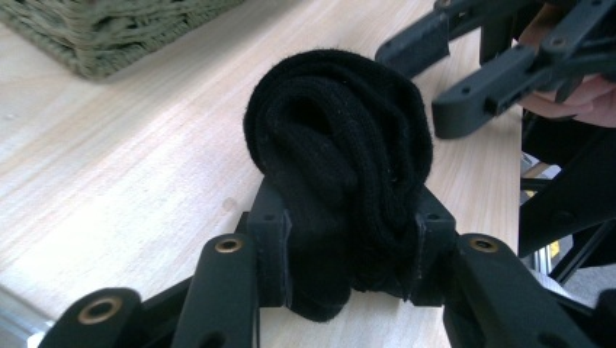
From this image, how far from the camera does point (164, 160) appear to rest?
0.129 m

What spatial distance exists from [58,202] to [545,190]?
1.510 ft

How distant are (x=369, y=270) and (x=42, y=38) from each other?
0.153 meters

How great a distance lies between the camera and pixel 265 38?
19.2 cm

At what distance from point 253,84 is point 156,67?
4.8 centimetres

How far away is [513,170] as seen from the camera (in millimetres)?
231

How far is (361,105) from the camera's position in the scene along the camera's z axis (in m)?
0.070

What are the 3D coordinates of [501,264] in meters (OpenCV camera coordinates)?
(0.036, 0.017, 0.058)

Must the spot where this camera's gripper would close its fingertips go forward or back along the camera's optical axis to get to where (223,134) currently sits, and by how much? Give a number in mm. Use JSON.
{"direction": "forward", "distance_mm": 33}

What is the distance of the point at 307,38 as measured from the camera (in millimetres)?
209

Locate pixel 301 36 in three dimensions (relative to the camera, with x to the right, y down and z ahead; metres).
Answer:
(-0.005, -0.091, 0.207)

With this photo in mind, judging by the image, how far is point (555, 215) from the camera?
0.376m

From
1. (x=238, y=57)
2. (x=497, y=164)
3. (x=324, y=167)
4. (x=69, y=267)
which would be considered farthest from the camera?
(x=497, y=164)

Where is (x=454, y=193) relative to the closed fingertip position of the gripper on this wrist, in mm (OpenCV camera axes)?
(79, 4, 78)

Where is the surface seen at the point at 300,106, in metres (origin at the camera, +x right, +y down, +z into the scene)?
(-0.002, -0.016, 0.074)

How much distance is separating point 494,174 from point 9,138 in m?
0.259

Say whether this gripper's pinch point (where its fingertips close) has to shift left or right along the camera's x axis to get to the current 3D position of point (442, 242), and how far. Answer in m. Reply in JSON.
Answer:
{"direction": "right", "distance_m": 0.019}

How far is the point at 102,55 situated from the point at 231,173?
0.070 metres

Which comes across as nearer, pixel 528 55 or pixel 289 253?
pixel 289 253

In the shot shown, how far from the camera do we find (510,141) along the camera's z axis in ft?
0.820

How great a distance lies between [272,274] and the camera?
0.072 meters

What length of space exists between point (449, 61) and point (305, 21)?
139 millimetres

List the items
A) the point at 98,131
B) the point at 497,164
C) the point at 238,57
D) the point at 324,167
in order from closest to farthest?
the point at 324,167 < the point at 98,131 < the point at 238,57 < the point at 497,164

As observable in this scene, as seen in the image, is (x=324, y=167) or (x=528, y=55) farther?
(x=528, y=55)

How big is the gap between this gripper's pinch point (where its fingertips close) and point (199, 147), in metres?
0.066

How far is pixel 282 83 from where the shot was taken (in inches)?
3.00

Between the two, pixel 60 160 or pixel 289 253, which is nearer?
pixel 289 253
